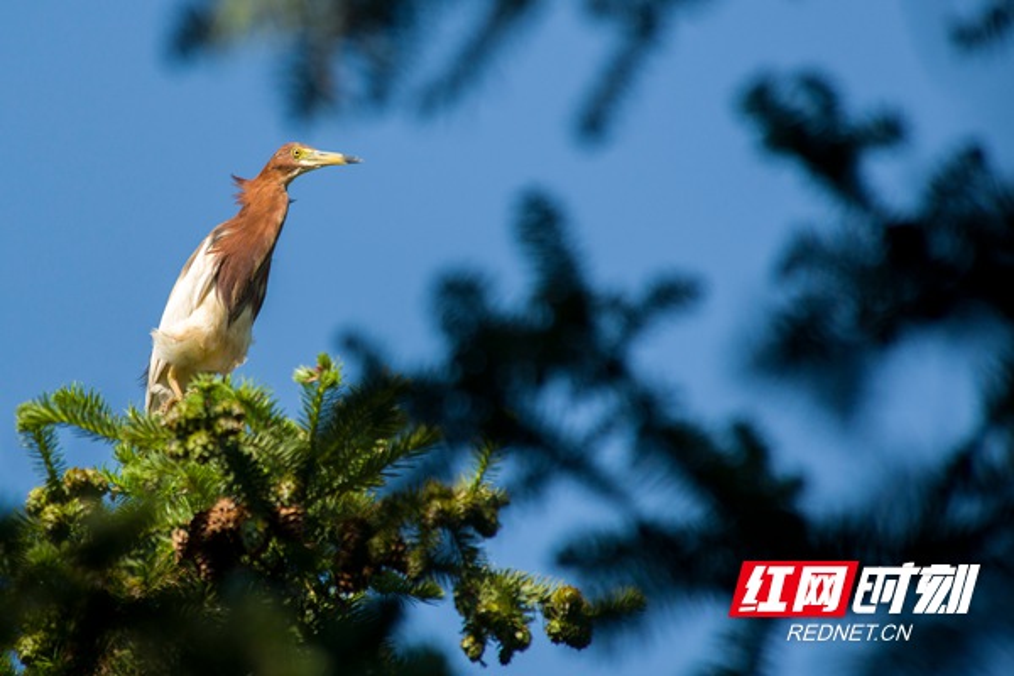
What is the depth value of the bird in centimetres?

226

